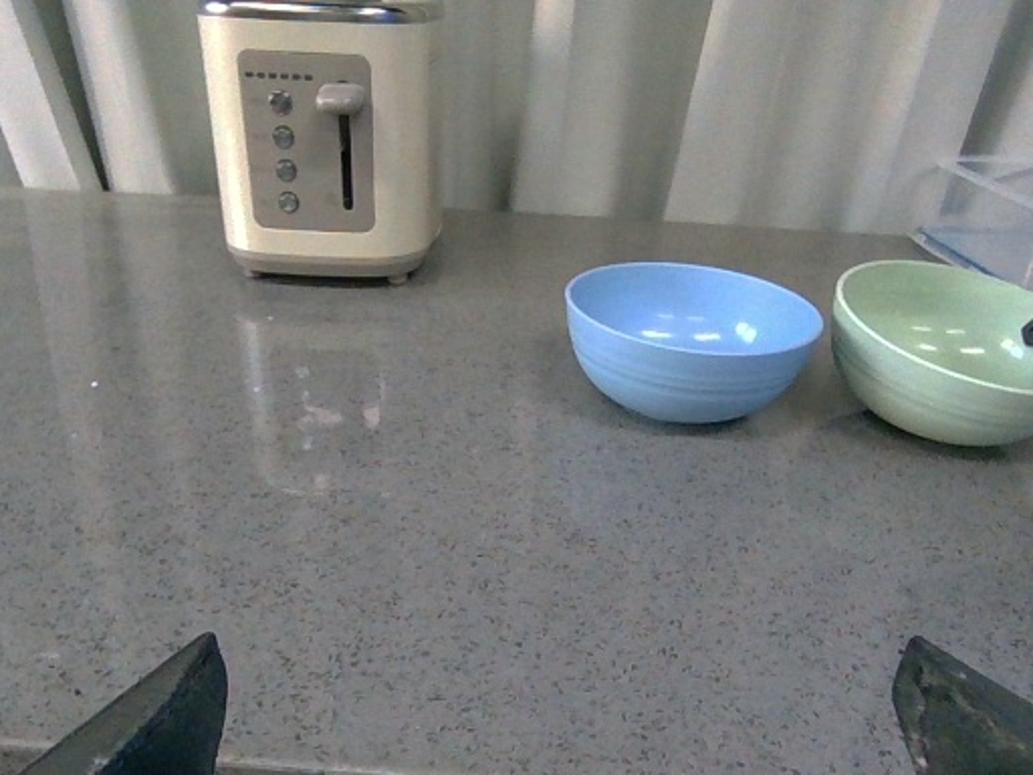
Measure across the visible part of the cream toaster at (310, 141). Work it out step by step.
Actual span ≈ 15.0 cm
Edge pixels: (214, 141), (438, 141)
Span in the image = 438 - 214 = 224 px
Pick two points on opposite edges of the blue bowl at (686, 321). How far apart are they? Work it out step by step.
Actual span ≈ 11.4 cm
Edge pixels: (574, 343), (814, 343)
Span in the image = 814 - 574 = 240 px
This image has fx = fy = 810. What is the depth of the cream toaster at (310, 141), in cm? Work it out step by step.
Distance = focal length * actual span / span in the image = 810 * 15.0 / 224 = 54.2 cm
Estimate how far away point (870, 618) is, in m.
0.30
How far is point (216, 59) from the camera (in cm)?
50.3
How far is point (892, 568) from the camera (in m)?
0.33
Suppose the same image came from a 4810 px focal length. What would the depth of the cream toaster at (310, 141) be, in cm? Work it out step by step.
Distance = focal length * actual span / span in the image = 4810 * 15.0 / 224 = 322.1 cm
